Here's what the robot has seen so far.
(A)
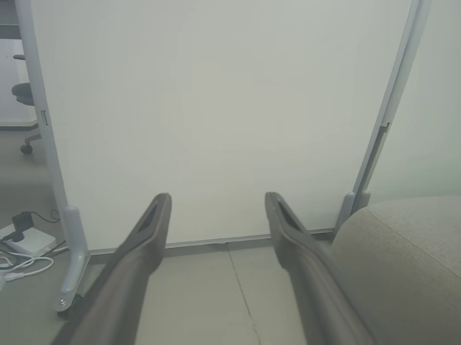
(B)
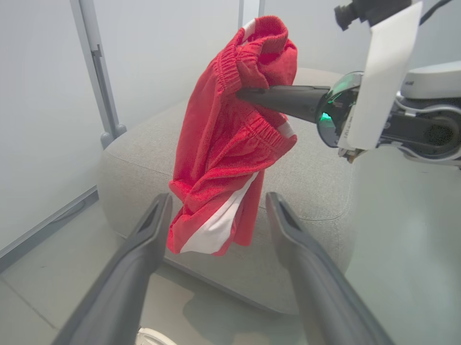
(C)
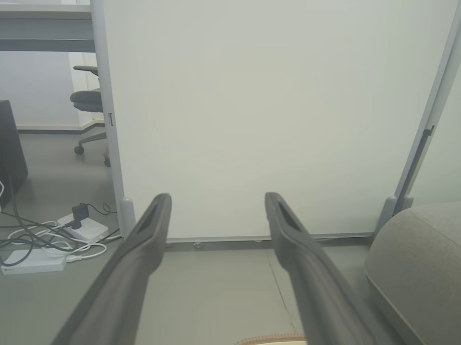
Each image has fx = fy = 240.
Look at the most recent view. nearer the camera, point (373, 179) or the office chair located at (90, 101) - Point (373, 179)
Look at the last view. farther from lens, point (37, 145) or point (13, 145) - Point (37, 145)
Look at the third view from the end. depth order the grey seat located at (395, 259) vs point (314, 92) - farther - Point (314, 92)
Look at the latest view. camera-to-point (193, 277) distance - 76.0 centimetres
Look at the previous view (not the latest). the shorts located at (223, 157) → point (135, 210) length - 34.2 centimetres
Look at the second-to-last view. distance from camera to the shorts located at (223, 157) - 22.9 centimetres
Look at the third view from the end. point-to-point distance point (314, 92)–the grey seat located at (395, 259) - 47.6 centimetres
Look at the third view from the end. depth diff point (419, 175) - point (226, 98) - 32.9 centimetres
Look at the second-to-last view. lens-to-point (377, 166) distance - 114.1 centimetres
